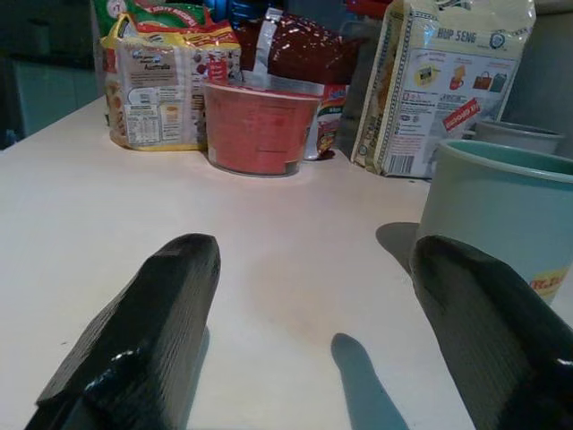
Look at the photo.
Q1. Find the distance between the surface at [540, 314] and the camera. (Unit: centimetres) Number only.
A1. 6.4

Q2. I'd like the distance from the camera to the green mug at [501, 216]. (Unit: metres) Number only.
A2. 0.170

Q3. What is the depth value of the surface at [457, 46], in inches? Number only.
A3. 14.9

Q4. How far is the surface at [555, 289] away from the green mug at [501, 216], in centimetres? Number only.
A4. 5.4

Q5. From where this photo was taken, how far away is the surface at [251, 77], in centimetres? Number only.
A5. 44.8

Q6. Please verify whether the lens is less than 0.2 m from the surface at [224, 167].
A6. no

